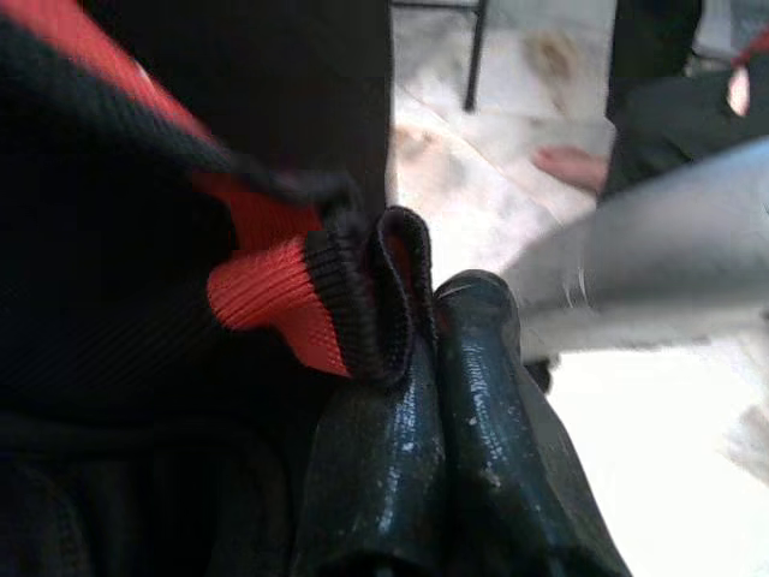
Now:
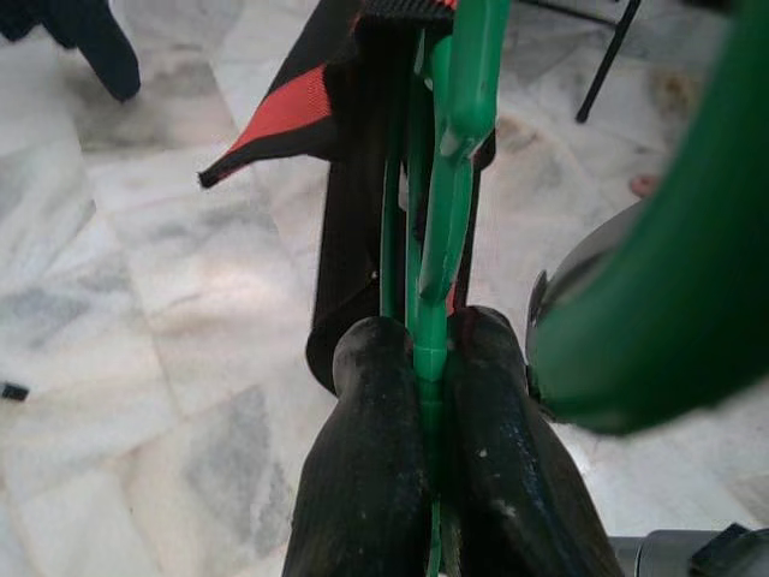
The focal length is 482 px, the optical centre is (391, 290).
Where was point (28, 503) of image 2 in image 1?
out of view
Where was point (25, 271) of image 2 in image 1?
out of view
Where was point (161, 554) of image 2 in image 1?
out of view
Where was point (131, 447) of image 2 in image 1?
out of view
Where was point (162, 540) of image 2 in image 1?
out of view
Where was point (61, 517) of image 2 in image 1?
out of view
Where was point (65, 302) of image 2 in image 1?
out of view
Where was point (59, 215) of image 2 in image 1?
out of view
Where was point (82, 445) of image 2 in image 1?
out of view
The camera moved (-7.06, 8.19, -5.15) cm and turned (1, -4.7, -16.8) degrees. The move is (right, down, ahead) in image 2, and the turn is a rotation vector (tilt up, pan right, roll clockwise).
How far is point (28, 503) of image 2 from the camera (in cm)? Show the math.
Same point in image 1: out of view, so can't triangulate
Estimated depth ≈ 73.2 cm
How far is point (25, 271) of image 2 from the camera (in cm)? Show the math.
Same point in image 1: out of view, so can't triangulate
Estimated depth ≈ 87.7 cm
